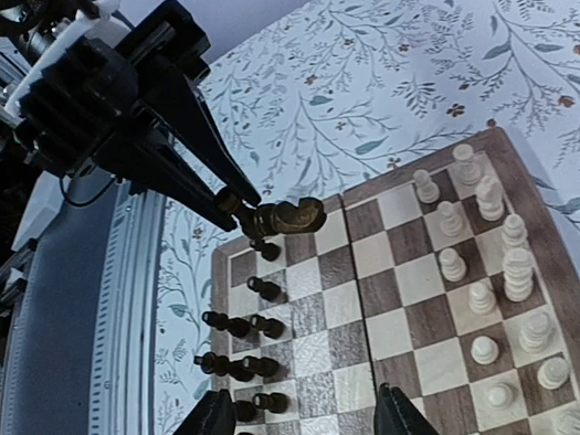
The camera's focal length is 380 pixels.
The camera's distance to point (76, 239) comes out to 0.643 metres.
The range from the camera to point (385, 103) is 0.370 metres.
Between point (21, 406) and point (576, 9), the one that lies farther from the camera is point (21, 406).
The camera's distance to point (143, 401) comes out to 0.358 metres.
Point (77, 46) sits 0.080 metres from the camera.
The straight-line distance between point (143, 401) and point (42, 225) is 0.609 metres.
Point (76, 239) and point (385, 103) sit about 0.596 metres from each other.
Point (21, 406) and point (77, 46) are 0.736 metres apart.
